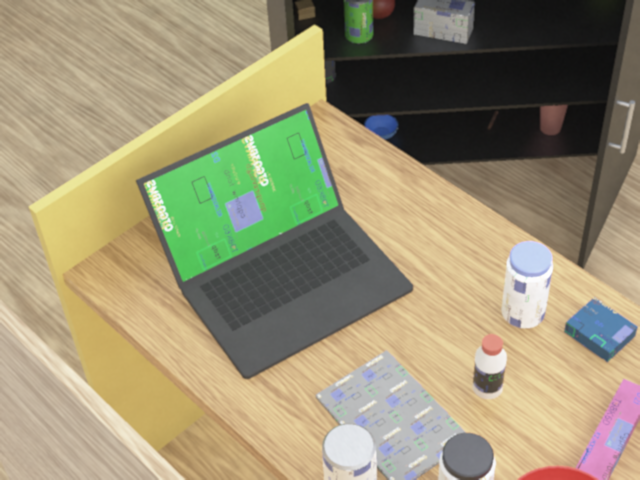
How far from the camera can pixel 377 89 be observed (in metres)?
2.93

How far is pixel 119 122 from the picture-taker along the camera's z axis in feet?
10.42

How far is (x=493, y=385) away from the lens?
1715 mm

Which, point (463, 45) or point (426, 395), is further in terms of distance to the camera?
point (463, 45)

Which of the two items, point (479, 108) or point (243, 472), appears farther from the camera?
point (479, 108)

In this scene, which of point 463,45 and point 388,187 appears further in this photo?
point 463,45

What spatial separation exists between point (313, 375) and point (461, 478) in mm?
361

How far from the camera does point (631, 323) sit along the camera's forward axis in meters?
1.79

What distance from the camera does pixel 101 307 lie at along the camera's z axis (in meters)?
1.89

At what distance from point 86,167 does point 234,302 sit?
1.32m

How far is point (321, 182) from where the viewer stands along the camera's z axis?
6.472 ft

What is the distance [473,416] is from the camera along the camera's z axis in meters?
1.72

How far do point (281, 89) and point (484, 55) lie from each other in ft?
3.42

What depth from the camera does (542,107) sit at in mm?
2998

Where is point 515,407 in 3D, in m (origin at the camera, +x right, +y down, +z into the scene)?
(0.293, 0.251, 1.729)

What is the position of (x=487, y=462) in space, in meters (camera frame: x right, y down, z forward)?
(0.218, 0.289, 1.500)

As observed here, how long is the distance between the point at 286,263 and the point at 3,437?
563 millimetres
